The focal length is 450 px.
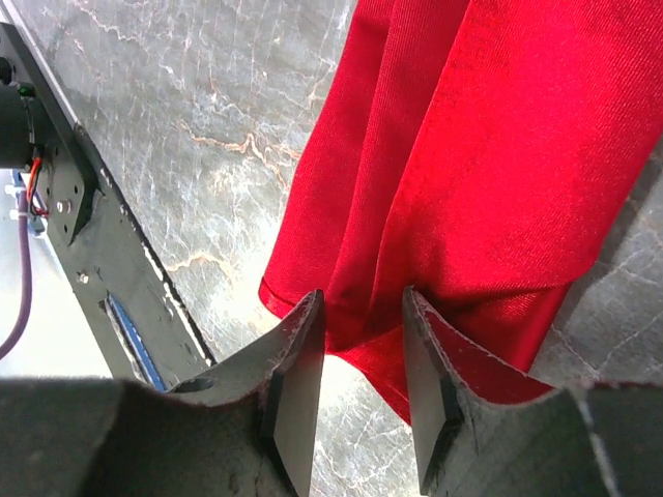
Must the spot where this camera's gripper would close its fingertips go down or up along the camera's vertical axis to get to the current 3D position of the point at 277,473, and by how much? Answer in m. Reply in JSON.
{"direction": "down", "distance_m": 0.021}

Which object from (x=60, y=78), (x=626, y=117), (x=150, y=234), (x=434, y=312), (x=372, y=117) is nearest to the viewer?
(x=626, y=117)

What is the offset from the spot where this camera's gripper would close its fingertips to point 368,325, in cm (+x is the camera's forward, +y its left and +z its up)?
(0.4, -0.2, -0.9)

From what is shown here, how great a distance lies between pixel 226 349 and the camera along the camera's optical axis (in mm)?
242

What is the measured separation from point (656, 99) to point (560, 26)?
29 mm

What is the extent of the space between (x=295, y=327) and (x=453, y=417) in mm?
51

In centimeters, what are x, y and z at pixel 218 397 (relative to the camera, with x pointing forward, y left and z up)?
(6.6, 1.6, -2.1)

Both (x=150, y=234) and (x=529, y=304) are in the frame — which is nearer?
(x=529, y=304)

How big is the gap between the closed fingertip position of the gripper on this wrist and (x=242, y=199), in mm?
94

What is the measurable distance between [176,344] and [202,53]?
16.5 centimetres

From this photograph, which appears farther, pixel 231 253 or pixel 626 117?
pixel 231 253

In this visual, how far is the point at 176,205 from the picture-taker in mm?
258

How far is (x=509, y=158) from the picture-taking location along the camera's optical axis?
0.118m

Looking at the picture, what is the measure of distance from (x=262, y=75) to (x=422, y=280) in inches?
4.60

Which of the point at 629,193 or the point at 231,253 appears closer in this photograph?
the point at 629,193

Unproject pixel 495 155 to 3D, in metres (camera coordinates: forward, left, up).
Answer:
(0.121, -0.046, 0.026)

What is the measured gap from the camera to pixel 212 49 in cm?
21.7

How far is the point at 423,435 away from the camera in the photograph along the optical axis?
104mm

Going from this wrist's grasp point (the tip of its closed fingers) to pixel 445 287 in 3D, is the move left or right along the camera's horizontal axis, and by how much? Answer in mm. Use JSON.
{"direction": "right", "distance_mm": 24}

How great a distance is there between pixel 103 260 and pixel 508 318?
0.964ft

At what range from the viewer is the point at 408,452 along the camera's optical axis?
167 mm

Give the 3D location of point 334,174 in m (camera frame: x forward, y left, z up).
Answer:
(0.160, -0.001, 0.026)

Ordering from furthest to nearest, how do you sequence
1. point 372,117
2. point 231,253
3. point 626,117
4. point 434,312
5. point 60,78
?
point 60,78
point 231,253
point 372,117
point 434,312
point 626,117

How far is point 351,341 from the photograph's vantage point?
0.158 meters

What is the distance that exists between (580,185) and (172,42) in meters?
0.217

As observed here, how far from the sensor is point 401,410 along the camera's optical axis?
16.1 cm

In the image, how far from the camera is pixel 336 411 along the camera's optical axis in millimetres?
191
